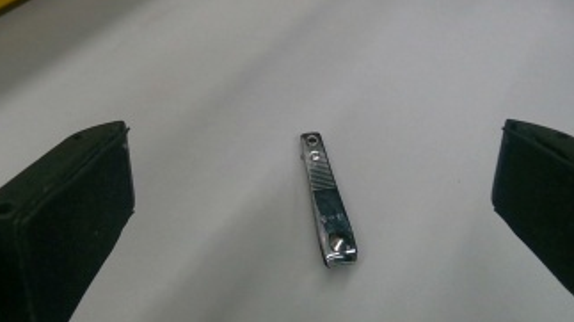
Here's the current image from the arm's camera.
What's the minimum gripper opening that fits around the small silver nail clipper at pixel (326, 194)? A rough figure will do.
1 centimeter

